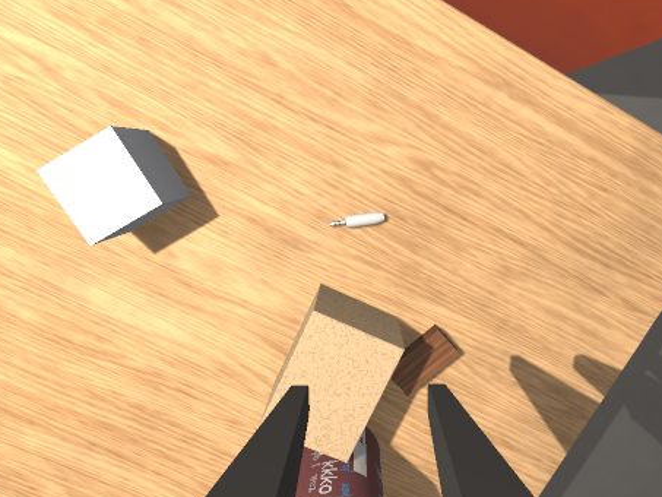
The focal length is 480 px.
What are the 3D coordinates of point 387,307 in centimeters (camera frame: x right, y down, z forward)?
(5.0, 5.1, 40.6)

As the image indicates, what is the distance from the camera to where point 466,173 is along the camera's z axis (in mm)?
381

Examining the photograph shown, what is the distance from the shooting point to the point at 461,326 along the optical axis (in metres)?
0.406

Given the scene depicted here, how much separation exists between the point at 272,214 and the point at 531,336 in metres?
0.248

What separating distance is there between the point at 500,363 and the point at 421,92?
0.242 m

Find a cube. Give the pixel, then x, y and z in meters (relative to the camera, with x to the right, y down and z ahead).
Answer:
[114,183], at (-0.144, -0.044, 0.337)

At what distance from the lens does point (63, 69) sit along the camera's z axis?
0.382 metres

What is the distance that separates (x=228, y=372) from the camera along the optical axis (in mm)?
425

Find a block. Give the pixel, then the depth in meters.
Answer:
(424, 360), 0.398 meters

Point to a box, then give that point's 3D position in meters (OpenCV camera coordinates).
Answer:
[339, 369], at (0.007, 0.087, 0.342)

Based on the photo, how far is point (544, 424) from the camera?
42.1cm

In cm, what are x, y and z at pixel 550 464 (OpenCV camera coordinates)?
(20.6, 20.3, 42.8)

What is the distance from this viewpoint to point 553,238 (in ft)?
1.270

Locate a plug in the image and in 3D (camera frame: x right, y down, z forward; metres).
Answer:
(360, 219), at (0.024, -0.023, 0.382)

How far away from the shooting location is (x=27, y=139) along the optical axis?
0.394 m

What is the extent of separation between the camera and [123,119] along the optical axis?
1.270ft

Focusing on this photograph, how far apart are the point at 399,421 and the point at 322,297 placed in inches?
5.85
